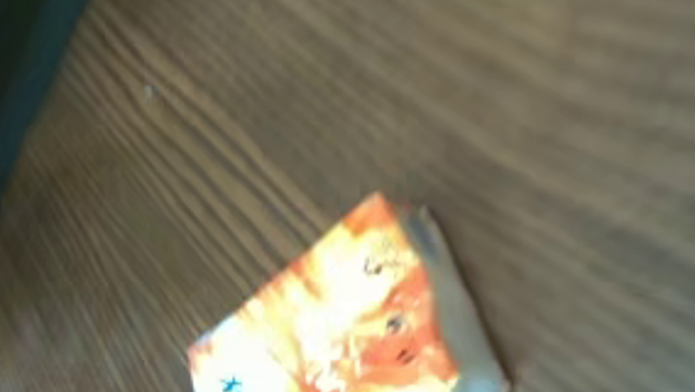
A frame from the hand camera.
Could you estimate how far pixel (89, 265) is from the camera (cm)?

roughly 30.4 cm

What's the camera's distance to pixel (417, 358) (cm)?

roughly 16.8 cm

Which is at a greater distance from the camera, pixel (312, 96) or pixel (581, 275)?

pixel (312, 96)

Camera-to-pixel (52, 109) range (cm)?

roughly 34.4 cm

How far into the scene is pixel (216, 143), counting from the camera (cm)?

roughly 26.9 cm

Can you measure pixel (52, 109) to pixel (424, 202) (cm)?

roughly 20.0 cm

